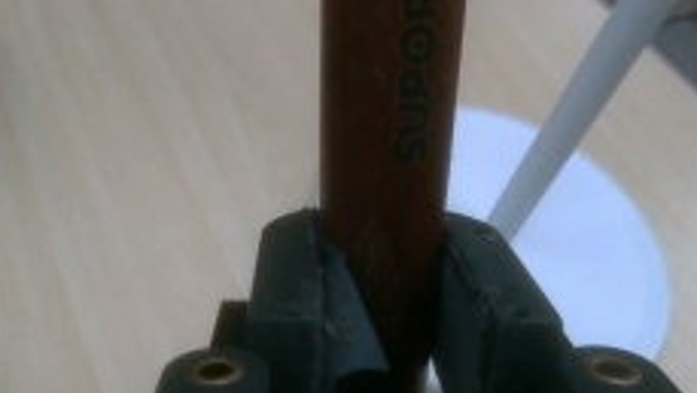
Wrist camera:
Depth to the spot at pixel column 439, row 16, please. 8.0 cm.
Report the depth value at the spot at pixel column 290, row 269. 8.6 cm.
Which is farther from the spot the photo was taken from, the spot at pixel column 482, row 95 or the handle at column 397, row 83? The spot at pixel column 482, row 95.
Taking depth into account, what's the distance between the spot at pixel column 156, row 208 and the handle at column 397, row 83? 30.1 cm.
